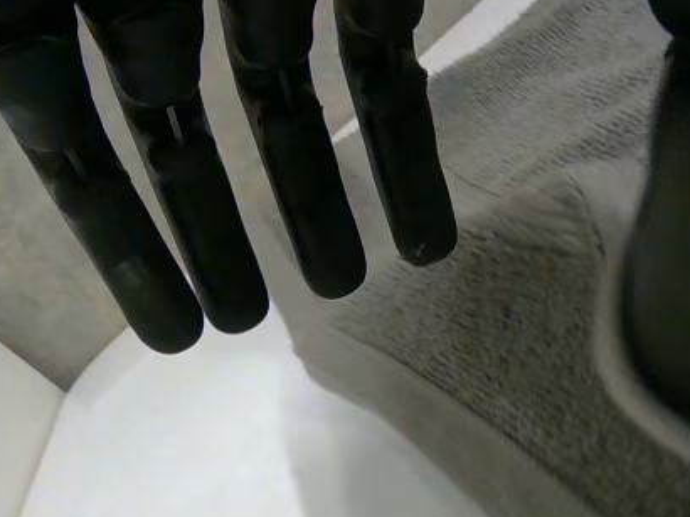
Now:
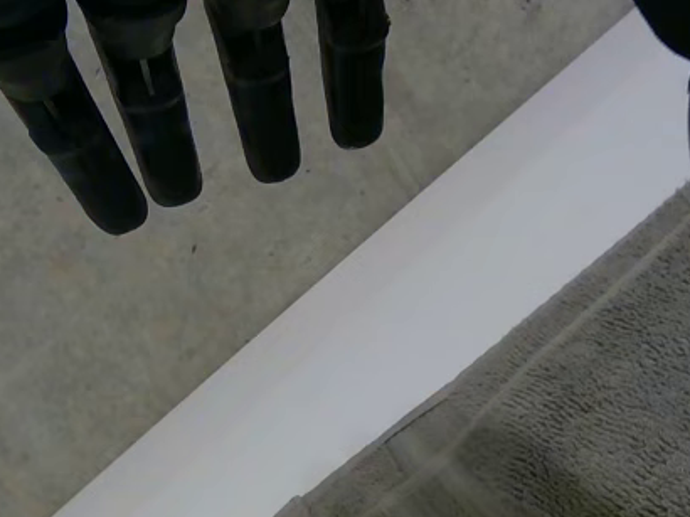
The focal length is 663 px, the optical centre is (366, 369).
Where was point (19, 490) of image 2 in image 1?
[99, 298]
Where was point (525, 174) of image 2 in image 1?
out of view
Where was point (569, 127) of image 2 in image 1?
out of view
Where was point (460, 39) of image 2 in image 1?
out of view
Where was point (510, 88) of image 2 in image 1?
out of view
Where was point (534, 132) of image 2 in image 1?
out of view
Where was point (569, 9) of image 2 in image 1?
out of view
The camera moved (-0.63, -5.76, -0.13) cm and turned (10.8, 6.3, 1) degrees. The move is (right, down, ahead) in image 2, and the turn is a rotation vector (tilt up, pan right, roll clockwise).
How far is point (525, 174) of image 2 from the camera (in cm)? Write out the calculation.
Match in image 1: out of view, so can't triangulate
Depth ≈ 50.6 cm
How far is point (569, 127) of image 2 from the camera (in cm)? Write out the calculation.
Match in image 1: out of view, so can't triangulate
Depth ≈ 53.0 cm
